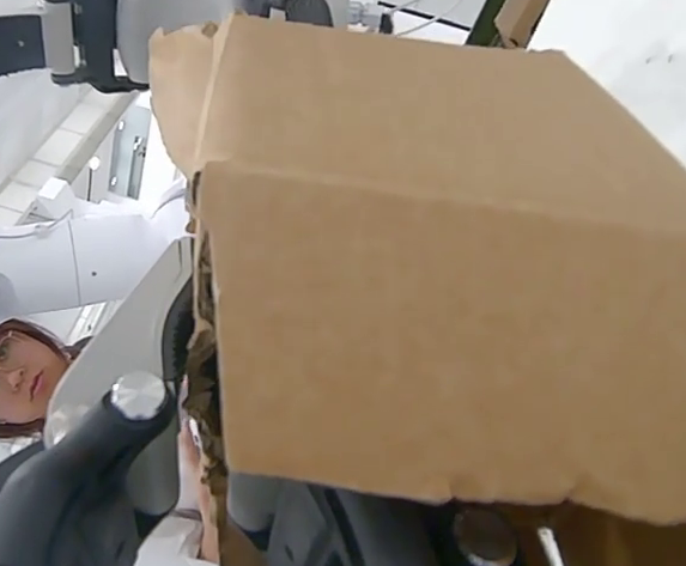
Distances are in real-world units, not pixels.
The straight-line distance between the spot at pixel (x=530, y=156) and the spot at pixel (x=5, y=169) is 6200 mm.
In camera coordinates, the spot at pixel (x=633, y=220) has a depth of 81 mm.
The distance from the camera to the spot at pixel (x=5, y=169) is 5158 mm.
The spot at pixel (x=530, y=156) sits 91 mm from the camera.
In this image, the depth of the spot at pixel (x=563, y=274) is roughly 77 mm.
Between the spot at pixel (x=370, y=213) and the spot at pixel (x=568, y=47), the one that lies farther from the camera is the spot at pixel (x=568, y=47).
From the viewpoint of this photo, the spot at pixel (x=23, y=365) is 811 mm away.
